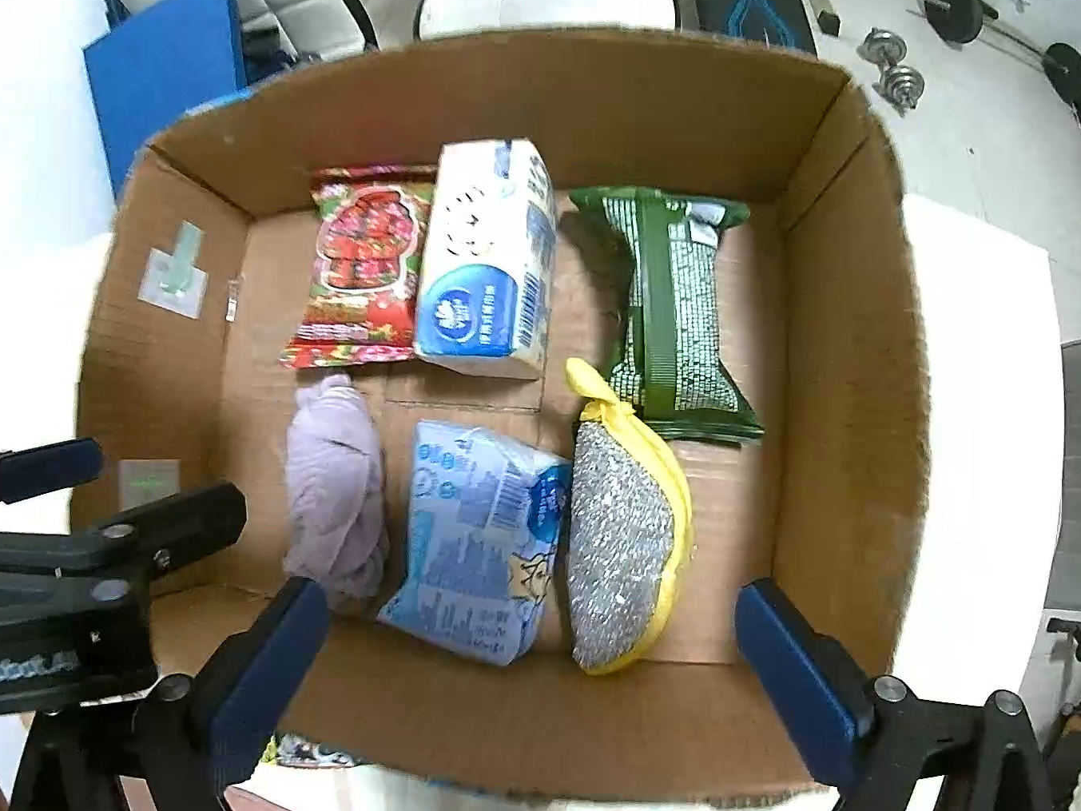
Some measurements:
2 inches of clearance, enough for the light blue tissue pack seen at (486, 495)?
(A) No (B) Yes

(A) No

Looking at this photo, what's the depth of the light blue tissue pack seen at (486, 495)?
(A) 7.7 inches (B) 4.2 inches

(A) 7.7 inches

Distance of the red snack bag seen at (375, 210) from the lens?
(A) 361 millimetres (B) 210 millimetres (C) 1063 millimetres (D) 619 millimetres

(B) 210 millimetres

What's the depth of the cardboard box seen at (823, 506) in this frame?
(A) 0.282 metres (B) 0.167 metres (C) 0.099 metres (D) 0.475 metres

(B) 0.167 metres

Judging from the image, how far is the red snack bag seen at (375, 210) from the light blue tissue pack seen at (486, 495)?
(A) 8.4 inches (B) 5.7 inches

(B) 5.7 inches

